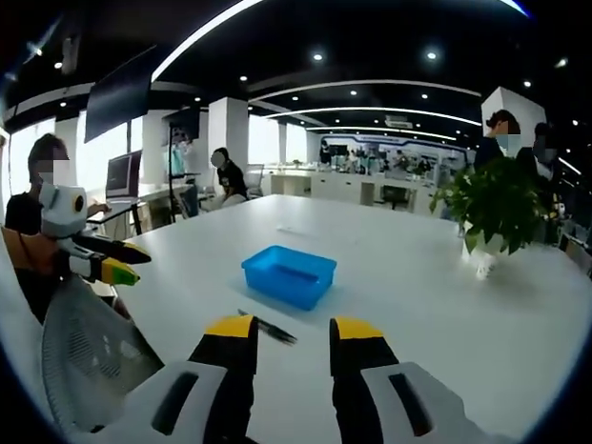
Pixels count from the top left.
(1) How far is the spot at x=275, y=365 from where the picture was taken? Answer in inches. Answer in JSON.
Solution: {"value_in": 8.9}
(2) Depth estimate for the spot at x=315, y=264, please. Answer in inches. Answer in JSON.
Solution: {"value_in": 17.3}
(3) Which is more close to camera, the spot at x=214, y=112 or the spot at x=314, y=204? Answer in JSON.
Solution: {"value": "spot at x=314, y=204"}
(4) Depth to the spot at x=167, y=258, please. Answer in inches. Answer in JSON.
Solution: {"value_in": 19.7}
(5) What's the camera depth reading for the spot at x=145, y=139? Answer in inches. Answer in JSON.
Solution: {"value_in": 112.2}
(6) What distance is the spot at x=216, y=143 from the camera at? Answer in inches. Answer in JSON.
Solution: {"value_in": 153.1}
